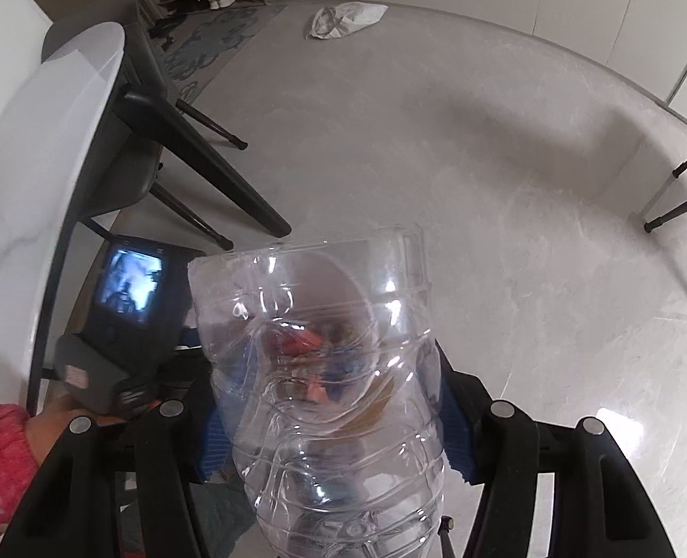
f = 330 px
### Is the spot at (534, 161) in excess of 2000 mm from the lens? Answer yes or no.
no

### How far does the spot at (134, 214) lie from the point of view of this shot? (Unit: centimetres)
approx. 115.5 cm

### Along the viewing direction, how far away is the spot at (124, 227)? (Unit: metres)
approx. 1.147 m

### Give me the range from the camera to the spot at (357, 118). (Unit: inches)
approx. 42.0 in

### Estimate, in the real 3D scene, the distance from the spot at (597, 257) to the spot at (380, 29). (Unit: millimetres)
approx. 1327 mm

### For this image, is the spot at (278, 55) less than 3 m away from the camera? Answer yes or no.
yes

